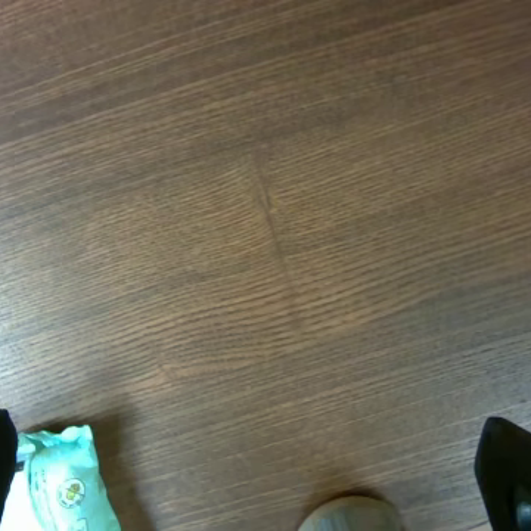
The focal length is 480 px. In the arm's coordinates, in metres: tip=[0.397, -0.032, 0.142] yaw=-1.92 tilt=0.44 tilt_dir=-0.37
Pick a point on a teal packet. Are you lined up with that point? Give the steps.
Teal packet: at (59, 478)
Where the gripper would land: (243, 336)
Gap right in the picture ~ -0.082 m
Gap up in the picture ~ -0.062 m
Picture right, in the arm's axes = (cos(yaw), sin(yaw)) = (cos(-1.92), sin(-1.92)) = (-0.342, -0.940)
Picture up, in the arm's axes = (-sin(yaw), cos(yaw)) = (0.940, -0.342)
Move = gap right * picture right + gap up * picture up = -0.082 * (-0.342, -0.940) + (-0.062) * (0.940, -0.342) = (-0.030, 0.098) m
New position = tip + move = (0.397, -0.032) + (-0.030, 0.098) = (0.367, 0.066) m
Distance to move = sqrt((-0.030)**2 + 0.098**2) = 0.102 m
Lined up (within 0.02 m)? 0.102 >= 0.02, so no
